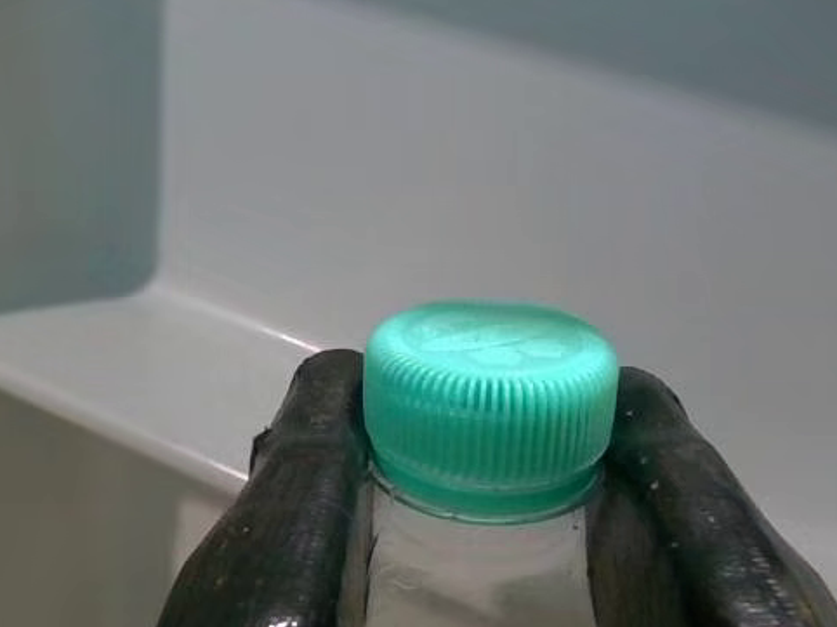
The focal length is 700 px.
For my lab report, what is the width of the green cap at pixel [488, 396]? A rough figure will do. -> 3 cm wide.
